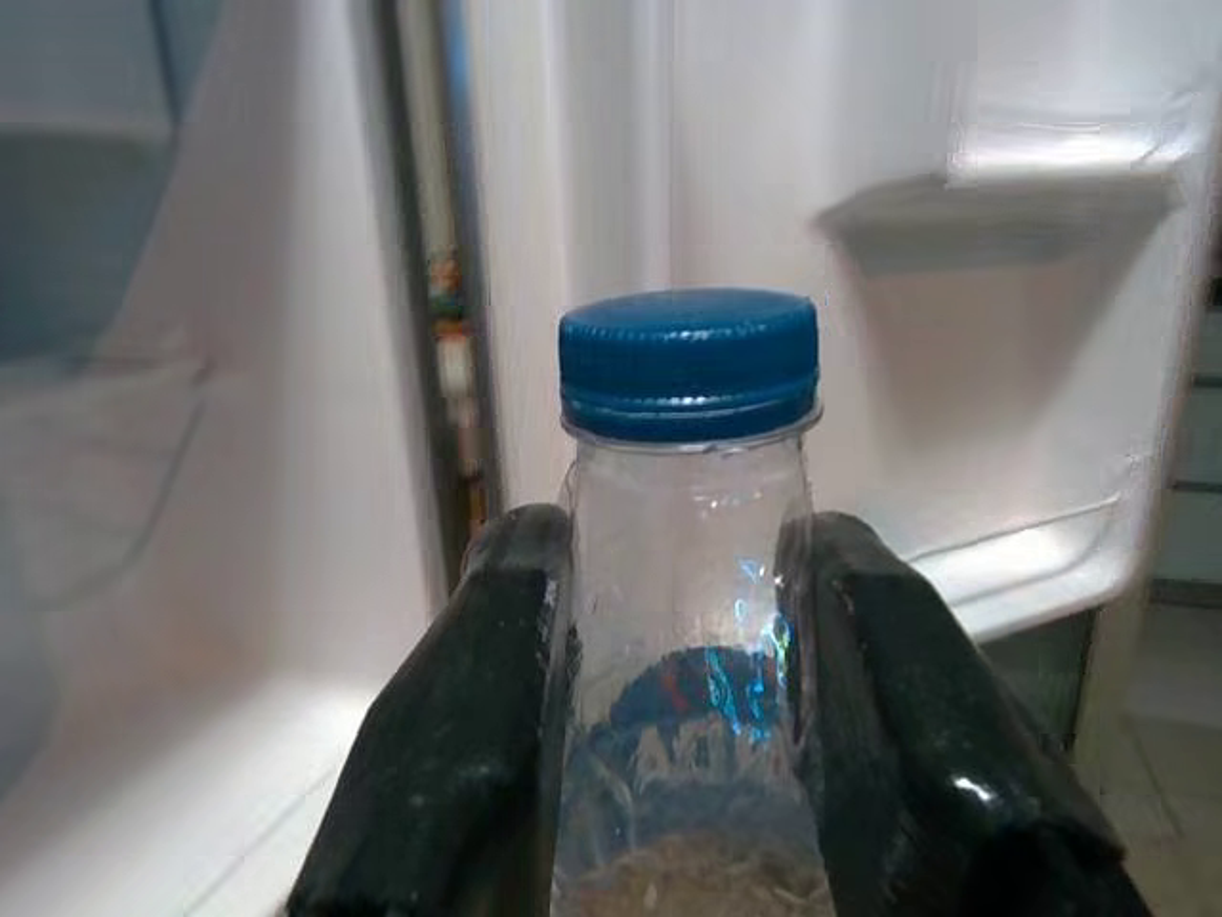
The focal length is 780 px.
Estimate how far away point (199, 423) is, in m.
0.397
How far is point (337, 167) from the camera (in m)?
0.325
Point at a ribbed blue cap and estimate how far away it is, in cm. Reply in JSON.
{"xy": [688, 362], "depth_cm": 7.4}
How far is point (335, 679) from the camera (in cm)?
42.7
